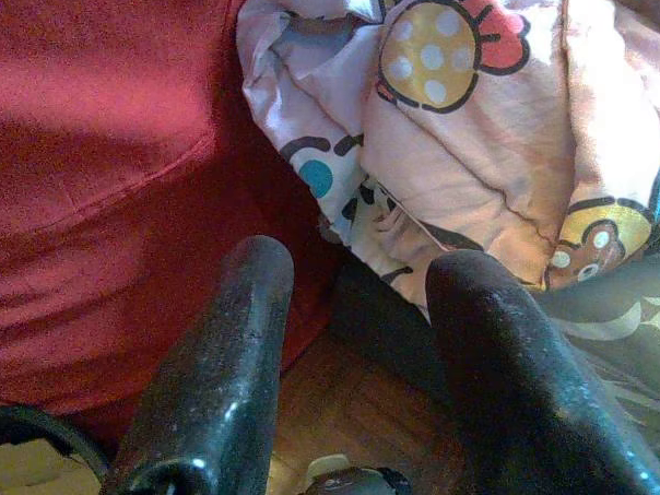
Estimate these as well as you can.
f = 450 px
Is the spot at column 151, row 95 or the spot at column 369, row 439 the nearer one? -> spot at column 151, row 95
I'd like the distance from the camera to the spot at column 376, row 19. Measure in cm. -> 27.4
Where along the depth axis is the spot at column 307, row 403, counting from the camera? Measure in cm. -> 62.1
